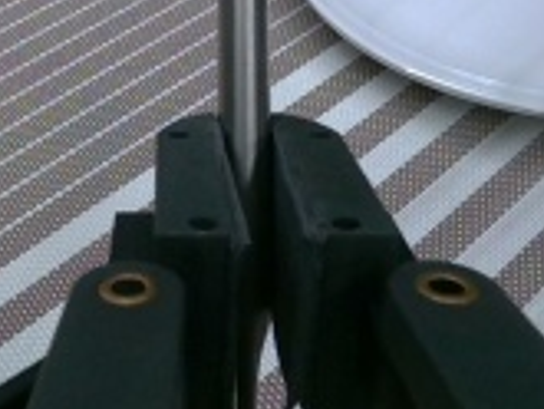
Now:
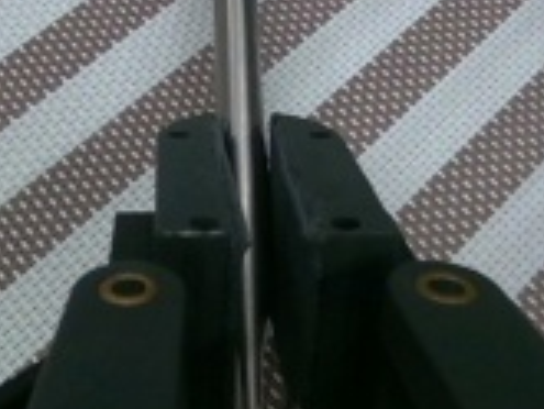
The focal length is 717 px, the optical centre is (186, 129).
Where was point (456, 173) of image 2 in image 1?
hidden
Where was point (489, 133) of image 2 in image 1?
hidden
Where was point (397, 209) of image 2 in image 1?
hidden
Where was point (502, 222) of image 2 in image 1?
hidden
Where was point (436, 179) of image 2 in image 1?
hidden
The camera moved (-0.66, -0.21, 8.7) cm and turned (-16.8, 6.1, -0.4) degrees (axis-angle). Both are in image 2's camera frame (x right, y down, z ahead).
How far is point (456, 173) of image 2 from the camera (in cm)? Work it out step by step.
In image 1: hidden, so can't triangulate
Depth by eye ≈ 12.6 cm
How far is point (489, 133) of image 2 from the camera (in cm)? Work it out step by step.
In image 1: hidden, so can't triangulate
Depth by eye ≈ 12.9 cm
